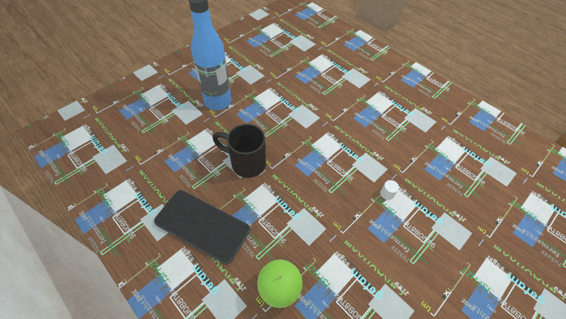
**Quick one: depth of the cylinder at 389,190? Report lengths in centimeters. Leave out the unit.**
56.7

**Checking: how far is the bottle at 209,58 from my camera right now? Report lengths in centimeters. Leave out the unit.**
58.8

**How far away from the viewer does the mug at 244,143 sit? Report lengths in centimeters. Leave out the unit.**
62.1

**What is the depth separation between the phone at 203,226 and the surface at 213,125, the farther of the two? Report lengths in centimeters. Leave out the unit.**
13.3

**Is the camera more than 100 centimetres away from the surface at 176,202?**
no

